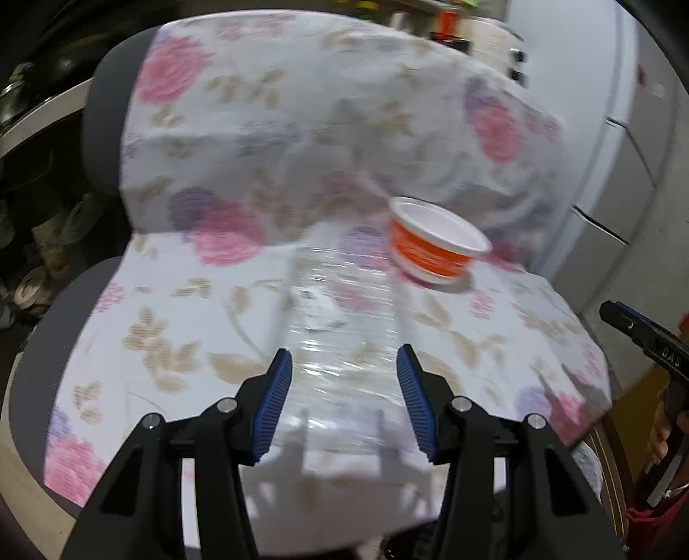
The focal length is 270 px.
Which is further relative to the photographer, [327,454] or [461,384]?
[461,384]

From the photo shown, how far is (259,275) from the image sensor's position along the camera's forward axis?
1.010ft

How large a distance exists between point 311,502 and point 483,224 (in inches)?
18.67

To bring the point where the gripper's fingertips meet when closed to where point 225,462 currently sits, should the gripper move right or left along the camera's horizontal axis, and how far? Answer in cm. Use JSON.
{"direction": "left", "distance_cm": 3.0}

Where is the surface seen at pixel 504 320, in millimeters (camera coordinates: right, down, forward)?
(224, 42, 322)

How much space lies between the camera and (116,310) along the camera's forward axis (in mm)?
221

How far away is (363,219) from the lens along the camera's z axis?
0.385 metres

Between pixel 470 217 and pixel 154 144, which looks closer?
pixel 154 144

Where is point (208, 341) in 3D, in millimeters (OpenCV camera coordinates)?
(-129, 49, 225)

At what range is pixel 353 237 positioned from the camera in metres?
0.395

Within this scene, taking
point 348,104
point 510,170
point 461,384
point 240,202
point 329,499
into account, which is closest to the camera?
point 329,499

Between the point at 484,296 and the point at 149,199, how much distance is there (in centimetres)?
49.8

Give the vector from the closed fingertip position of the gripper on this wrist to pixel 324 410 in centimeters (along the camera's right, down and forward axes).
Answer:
(-1.5, 5.7, 5.8)

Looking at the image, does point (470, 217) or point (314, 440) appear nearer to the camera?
point (314, 440)

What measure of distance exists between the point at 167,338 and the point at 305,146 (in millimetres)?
263

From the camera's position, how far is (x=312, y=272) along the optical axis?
321mm

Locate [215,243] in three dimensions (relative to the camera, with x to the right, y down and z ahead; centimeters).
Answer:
(-17.9, -6.5, 33.5)

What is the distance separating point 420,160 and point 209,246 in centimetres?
31.8

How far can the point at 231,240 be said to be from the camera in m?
0.344

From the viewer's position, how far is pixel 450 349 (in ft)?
0.857

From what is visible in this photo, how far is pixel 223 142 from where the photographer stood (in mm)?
256

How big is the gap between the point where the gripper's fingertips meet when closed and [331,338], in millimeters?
114

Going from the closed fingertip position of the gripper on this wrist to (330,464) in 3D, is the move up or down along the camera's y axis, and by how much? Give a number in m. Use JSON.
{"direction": "down", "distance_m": 0.088}

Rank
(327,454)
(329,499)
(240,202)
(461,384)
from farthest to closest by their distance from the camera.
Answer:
(240,202) → (461,384) → (327,454) → (329,499)

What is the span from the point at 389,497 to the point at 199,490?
16.1cm

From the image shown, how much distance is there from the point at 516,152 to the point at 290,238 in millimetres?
410

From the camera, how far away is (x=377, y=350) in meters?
0.240
